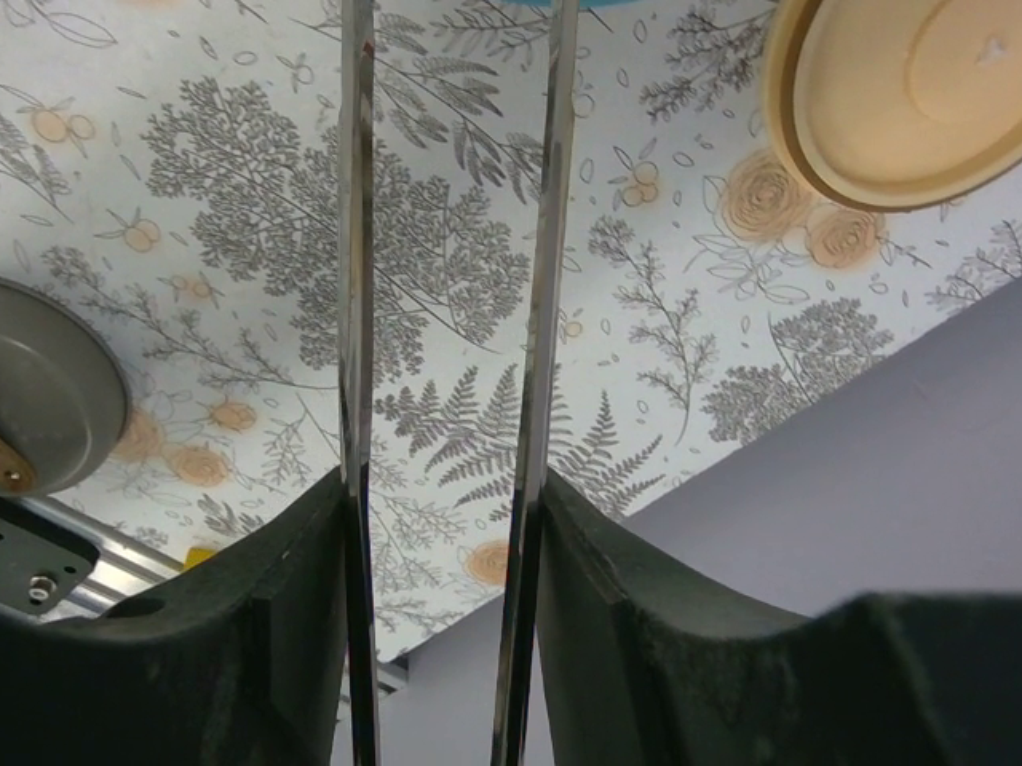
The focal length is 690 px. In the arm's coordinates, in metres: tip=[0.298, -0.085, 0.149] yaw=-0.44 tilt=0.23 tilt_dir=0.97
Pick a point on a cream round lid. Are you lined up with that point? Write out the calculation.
Cream round lid: at (930, 86)
Where the gripper would land: (430, 209)
Gap right in the image ≈ 0.172 m
Gap up in the image ≈ 0.046 m
Image right, in the arm's axes = (cos(yaw), sin(yaw)) = (cos(-0.44), sin(-0.44)) = (0.905, -0.426)
Image up, in the arm's axes = (-sin(yaw), cos(yaw)) = (0.426, 0.905)
Move = gap right · image right + gap up · image up = 0.172 · (0.905, -0.426) + 0.046 · (0.426, 0.905) = (0.175, -0.032) m
Target = tip + move = (0.298, -0.085) + (0.175, -0.032) = (0.473, -0.117) m
Length of the move = √(0.175² + (-0.032)²) = 0.178 m
Lined up (within 0.02 m)? 0.178 ≥ 0.02, so no
